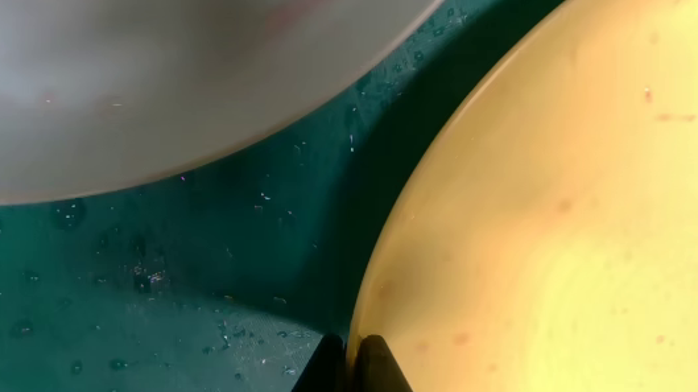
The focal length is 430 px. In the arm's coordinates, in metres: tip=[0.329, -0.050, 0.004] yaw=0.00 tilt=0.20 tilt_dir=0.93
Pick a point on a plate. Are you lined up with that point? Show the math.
Plate: at (587, 230)
Where the gripper would land: (344, 336)
Error right in the image ≈ 0.055 m
Error up in the image ≈ 0.027 m
Image right, in the arm's axes = (cos(yaw), sin(yaw)) = (cos(0.00), sin(0.00)) = (1.000, 0.000)
Image up, in the arm's axes = (-sin(yaw), cos(yaw)) = (0.000, 1.000)
Move = error right × image right + error up × image up = 0.055 × (1.000, 0.000) + 0.027 × (0.000, 1.000) = (0.055, 0.027) m
Target = tip + move = (0.329, -0.050) + (0.055, 0.027) = (0.384, -0.023) m
Distance to move = √(0.055² + 0.027²) = 0.061 m
Lined up (within 0.02 m)? 0.061 ≥ 0.02, so no
